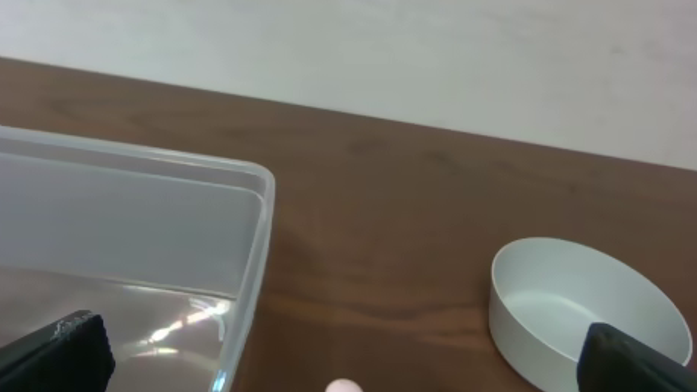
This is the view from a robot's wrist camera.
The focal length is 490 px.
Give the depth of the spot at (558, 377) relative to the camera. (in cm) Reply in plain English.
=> Around 29 cm.
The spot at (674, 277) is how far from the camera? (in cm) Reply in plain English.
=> 43 cm or so.
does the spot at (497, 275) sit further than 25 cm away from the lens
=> Yes.
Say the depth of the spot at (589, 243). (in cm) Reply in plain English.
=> It's 45 cm away.
